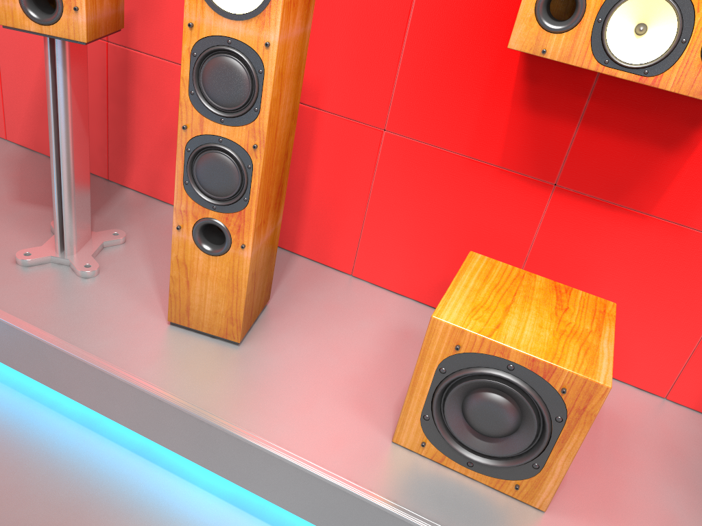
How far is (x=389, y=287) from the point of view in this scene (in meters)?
1.96

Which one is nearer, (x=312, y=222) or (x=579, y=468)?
(x=579, y=468)

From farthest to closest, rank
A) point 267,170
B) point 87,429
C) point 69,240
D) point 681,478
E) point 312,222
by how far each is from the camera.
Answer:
point 312,222, point 69,240, point 87,429, point 681,478, point 267,170

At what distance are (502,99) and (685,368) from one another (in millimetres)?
899

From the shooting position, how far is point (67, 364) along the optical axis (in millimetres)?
1468

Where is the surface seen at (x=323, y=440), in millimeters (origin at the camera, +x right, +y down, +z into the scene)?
(-61, 397, 1362)

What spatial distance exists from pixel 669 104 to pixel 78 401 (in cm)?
161

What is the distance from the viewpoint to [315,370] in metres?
1.56

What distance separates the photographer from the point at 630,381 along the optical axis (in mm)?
1765

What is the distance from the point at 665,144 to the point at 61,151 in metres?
1.53

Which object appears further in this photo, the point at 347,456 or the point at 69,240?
the point at 69,240

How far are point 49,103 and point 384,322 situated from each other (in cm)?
107

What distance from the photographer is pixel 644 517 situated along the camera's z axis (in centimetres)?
135

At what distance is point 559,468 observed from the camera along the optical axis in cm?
124

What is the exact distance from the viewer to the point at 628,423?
63.7 inches

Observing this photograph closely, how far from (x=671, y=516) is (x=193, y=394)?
1.12 meters

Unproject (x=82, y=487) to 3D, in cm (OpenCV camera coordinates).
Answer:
(-63, 53, 143)

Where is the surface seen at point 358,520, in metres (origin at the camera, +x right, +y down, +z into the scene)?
(0.02, 0.54, 1.28)

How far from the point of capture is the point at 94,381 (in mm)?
1451

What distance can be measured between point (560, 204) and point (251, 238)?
2.74 ft

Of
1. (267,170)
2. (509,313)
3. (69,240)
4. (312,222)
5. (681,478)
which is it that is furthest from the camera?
(312,222)

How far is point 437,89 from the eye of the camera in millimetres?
1648

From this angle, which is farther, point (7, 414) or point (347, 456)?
point (7, 414)
